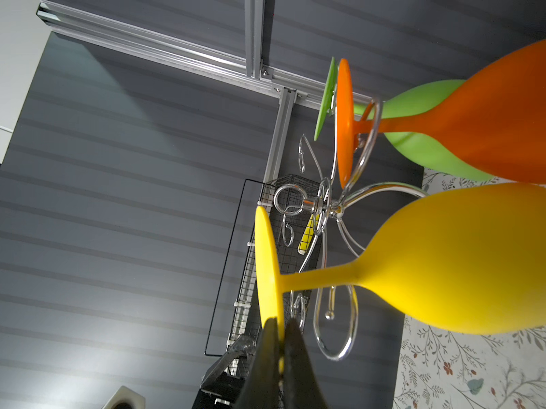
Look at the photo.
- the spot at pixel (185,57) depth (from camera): 54.5 centimeters.
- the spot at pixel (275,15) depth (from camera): 40.6 centimeters.
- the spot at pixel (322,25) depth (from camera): 40.3 centimeters.
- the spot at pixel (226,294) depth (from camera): 53.4 centimeters.
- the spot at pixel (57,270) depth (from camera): 50.7 centimeters.
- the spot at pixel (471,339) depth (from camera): 36.5 centimeters.
